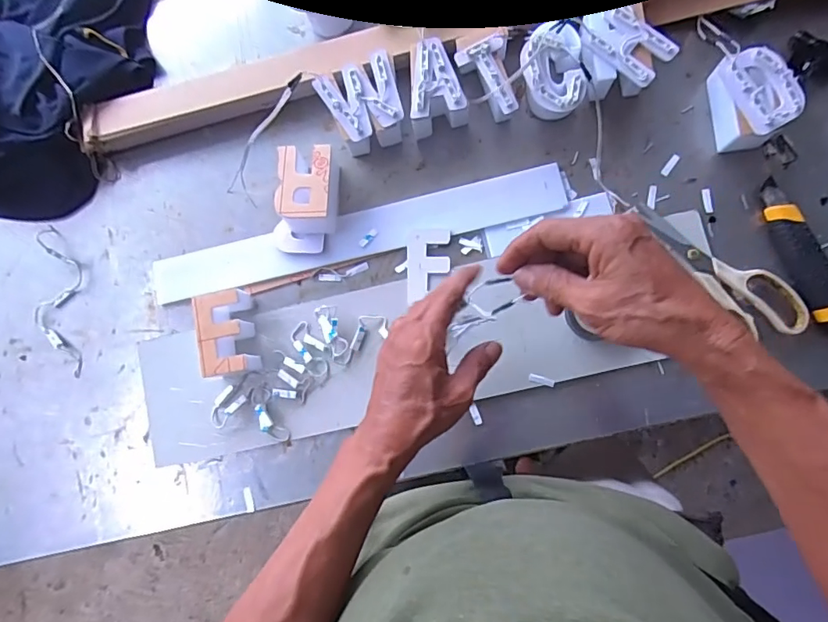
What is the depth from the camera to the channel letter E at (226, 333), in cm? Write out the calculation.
Edge pixels: (220, 291), (232, 375)
Real size across the line of sight ≈ 8.8 cm
Size in the image = √((232 − 220)² + (375 − 291)²) = 85 px
Focal length ≈ 510 px
Distance = focal length × real size ÷ size in the image = 510 × 8.8 ÷ 85 = 52.8 cm
